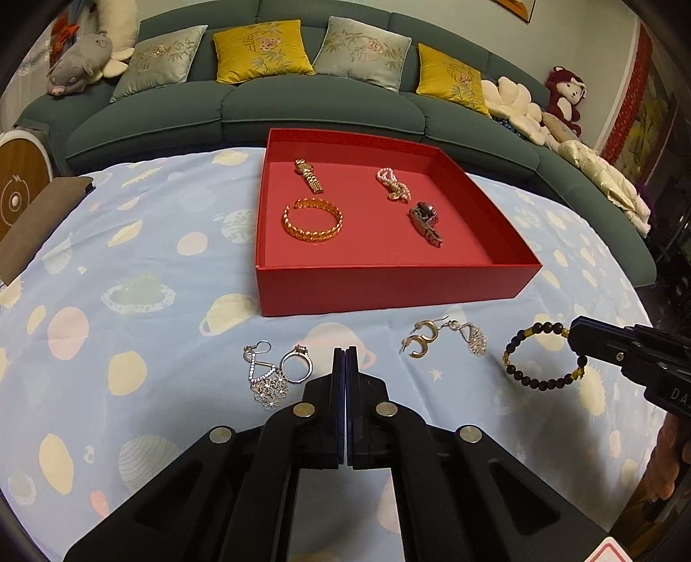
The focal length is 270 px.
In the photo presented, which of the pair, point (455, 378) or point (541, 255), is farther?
point (541, 255)

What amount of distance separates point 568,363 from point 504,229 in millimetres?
158

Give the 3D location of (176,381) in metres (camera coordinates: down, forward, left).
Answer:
(0.057, 0.135, 0.106)

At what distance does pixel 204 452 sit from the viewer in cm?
5.6

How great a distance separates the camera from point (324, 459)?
2.61 inches

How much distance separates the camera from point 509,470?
0.048 meters

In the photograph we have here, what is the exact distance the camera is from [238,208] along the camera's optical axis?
0.245 m

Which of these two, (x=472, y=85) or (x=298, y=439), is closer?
(x=298, y=439)

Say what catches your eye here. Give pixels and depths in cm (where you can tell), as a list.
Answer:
- table [151, 260]: 18.6 cm
- gold watch [309, 175]: 29.4 cm
- gold bangle [313, 221]
- red box [389, 290]: 17.7 cm
- flower earring [268, 381]: 15.1 cm
- dark watch [426, 223]: 26.6 cm

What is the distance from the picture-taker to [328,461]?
2.61 inches

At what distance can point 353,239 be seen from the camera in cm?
24.3

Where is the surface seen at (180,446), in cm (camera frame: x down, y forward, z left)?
(8.9, 11.2, 9.5)

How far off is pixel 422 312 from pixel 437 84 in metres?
1.323

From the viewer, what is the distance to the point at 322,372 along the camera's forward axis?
16.2 cm

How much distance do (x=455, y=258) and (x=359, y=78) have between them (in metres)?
1.132

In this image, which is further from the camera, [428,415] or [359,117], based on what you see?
[359,117]

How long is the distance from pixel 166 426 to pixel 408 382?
0.514ft

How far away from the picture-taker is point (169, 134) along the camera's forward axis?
2.001 feet
